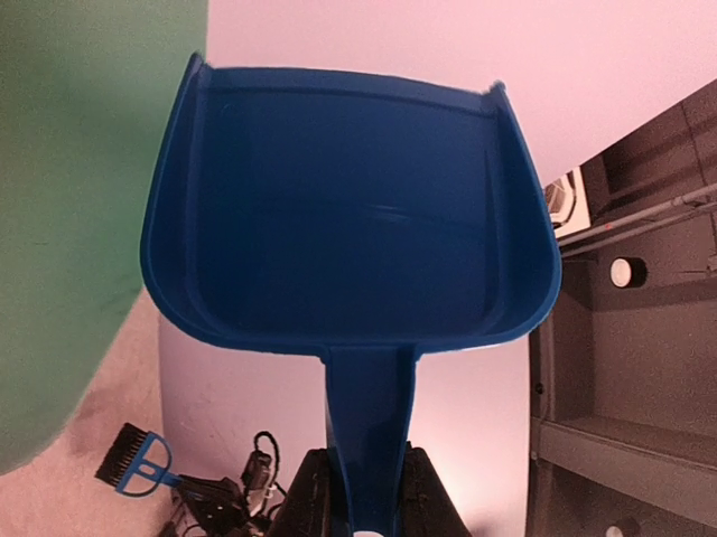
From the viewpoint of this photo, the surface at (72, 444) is 385 mm away.
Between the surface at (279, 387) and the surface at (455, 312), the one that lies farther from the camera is the surface at (279, 387).
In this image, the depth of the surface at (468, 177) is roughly 132 mm.
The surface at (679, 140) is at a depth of 1846 mm.
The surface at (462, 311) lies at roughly 118 mm from the camera.
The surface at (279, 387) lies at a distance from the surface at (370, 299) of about 829 mm.
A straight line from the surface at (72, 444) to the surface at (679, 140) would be 3006 mm long.
